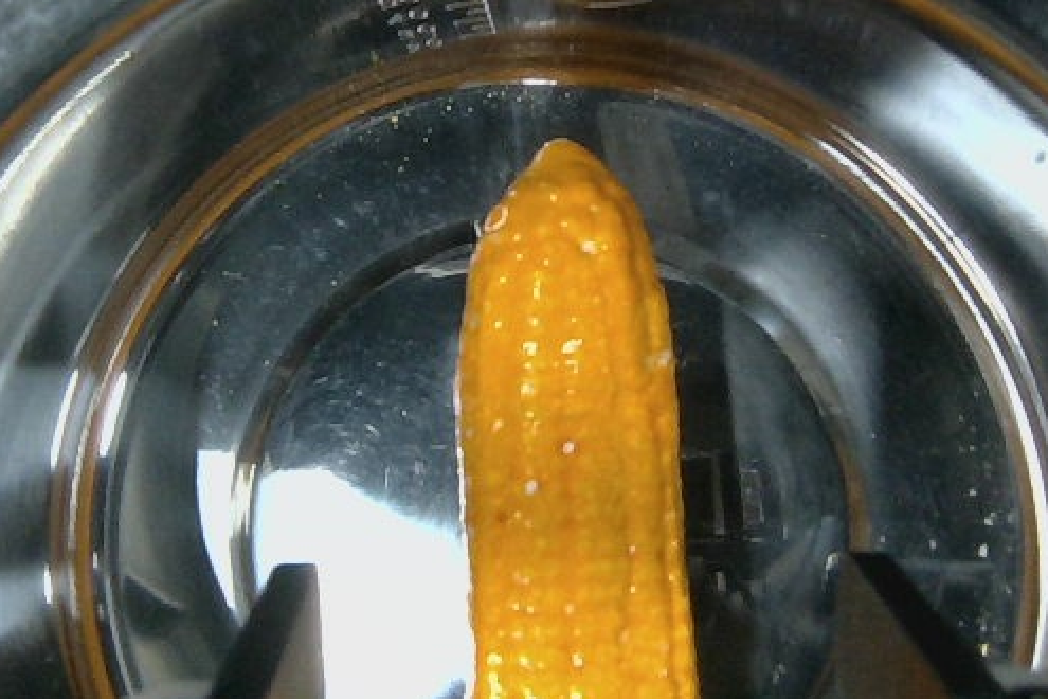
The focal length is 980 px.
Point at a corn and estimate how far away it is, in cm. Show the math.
Location: (568, 401)
Opposite edges: (459, 448), (675, 441)
Size in pixels = √((675 - 459)² + (448 - 441)²) = 216 px
True size ≈ 3.7 cm
Depth = focal length · true size / size in pixels = 980 · 3.7 / 216 = 16.8 cm
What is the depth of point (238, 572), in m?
0.208
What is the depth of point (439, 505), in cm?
20.9
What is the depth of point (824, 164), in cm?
18.9
